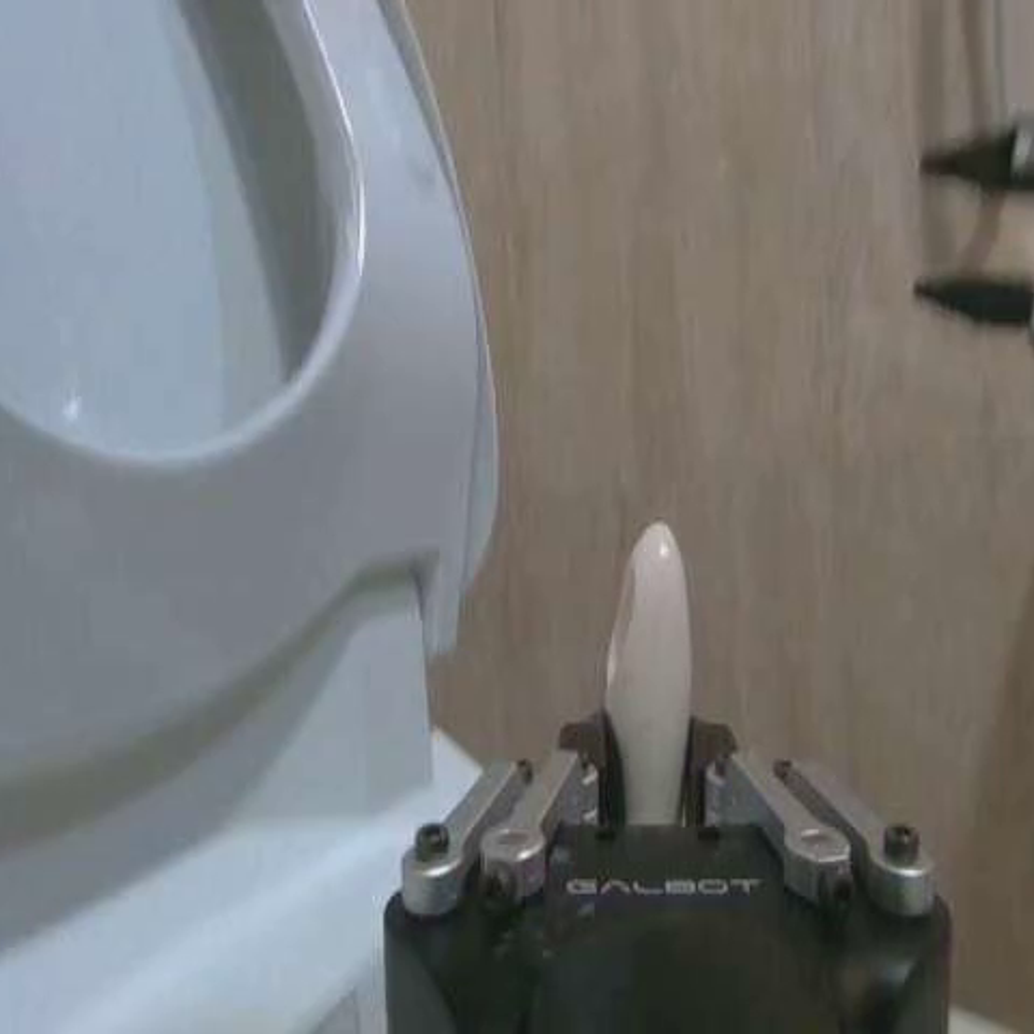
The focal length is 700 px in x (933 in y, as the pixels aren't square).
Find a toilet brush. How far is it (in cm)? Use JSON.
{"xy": [649, 636], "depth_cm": 19.4}
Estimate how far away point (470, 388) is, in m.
0.358
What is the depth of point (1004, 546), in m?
0.538
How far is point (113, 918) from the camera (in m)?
0.219
